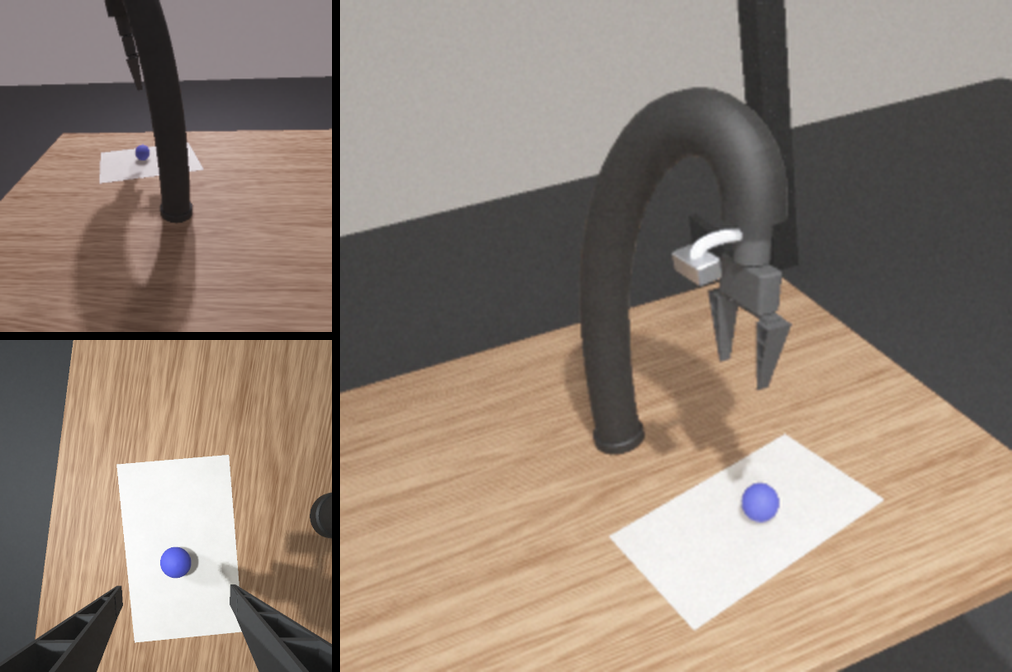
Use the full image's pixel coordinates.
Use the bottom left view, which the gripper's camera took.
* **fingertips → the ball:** 20.6cm
